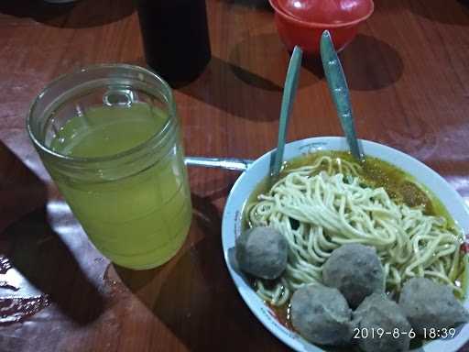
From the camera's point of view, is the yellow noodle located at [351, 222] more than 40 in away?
No
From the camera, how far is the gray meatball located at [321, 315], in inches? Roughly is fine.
About 15 in
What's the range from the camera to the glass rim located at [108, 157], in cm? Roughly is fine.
About 37 cm
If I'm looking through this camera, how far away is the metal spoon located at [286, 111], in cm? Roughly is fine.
About 48 cm
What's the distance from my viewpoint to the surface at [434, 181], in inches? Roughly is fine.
About 19 in
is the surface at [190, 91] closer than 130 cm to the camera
Yes
